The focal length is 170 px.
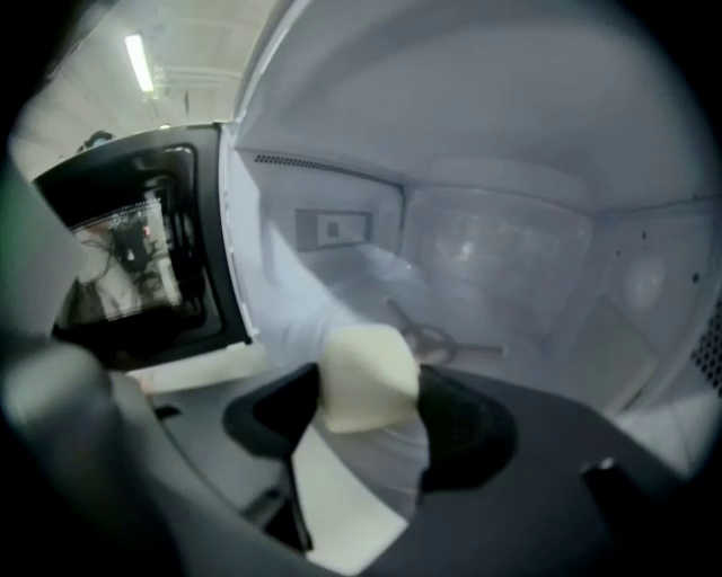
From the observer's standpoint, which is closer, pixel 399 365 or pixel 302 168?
pixel 399 365

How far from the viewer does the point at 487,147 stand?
0.120 meters

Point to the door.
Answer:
(137, 254)

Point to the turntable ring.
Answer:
[434, 337]

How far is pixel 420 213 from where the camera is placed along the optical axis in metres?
0.281

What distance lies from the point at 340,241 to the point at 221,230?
0.159 m

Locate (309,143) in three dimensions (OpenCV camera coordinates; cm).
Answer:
(-4.9, -12.9, 12.6)

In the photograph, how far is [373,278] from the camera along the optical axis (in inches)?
11.72

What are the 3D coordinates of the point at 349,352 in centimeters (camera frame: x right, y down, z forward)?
(-0.8, 3.9, 9.4)

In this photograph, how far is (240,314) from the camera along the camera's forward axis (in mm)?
172

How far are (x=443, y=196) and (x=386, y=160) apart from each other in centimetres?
11.9

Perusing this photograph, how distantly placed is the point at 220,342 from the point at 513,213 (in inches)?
16.40

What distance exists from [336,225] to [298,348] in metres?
0.171

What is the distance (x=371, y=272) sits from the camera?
0.304 m

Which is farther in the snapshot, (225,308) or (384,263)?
(384,263)

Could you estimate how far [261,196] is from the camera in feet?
0.447

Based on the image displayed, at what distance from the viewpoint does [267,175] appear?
0.131 metres

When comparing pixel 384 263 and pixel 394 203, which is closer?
pixel 394 203

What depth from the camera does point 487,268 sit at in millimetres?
233
